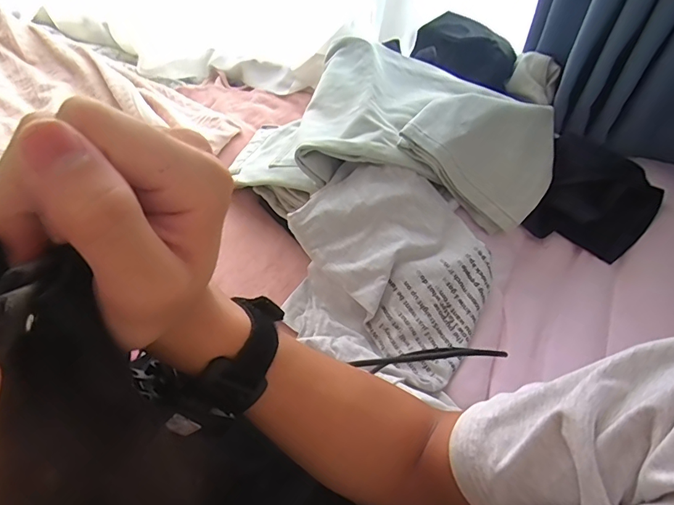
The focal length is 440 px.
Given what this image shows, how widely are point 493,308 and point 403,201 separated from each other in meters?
0.186

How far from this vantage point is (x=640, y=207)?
0.646 meters

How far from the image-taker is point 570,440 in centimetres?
23.3

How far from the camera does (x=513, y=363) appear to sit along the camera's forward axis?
0.555 meters

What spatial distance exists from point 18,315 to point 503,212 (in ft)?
1.972

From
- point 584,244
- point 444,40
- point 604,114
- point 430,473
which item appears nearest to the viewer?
point 430,473

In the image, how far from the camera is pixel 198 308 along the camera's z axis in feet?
0.684

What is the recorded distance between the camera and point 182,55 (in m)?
1.086

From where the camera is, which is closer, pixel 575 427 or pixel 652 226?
pixel 575 427

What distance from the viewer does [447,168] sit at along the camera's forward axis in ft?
1.975

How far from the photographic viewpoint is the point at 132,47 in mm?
1082

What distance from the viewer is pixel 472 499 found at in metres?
0.284

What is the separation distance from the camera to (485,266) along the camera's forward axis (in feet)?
1.878

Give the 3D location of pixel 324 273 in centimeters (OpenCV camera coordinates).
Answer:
(-1.7, 2.7, 57.9)

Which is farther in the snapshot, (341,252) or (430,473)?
(341,252)

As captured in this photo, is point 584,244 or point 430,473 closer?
point 430,473

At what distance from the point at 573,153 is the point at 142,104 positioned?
2.596 feet

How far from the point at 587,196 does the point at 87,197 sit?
67.5 centimetres

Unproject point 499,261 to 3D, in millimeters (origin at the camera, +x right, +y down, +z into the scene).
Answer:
(230, 13, 627)

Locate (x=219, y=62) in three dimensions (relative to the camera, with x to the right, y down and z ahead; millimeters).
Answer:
(-284, -458, 1068)

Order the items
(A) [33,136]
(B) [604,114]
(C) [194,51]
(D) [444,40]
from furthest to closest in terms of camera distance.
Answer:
(C) [194,51]
(D) [444,40]
(B) [604,114]
(A) [33,136]

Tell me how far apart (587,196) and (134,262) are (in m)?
0.662

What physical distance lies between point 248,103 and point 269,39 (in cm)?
16.8
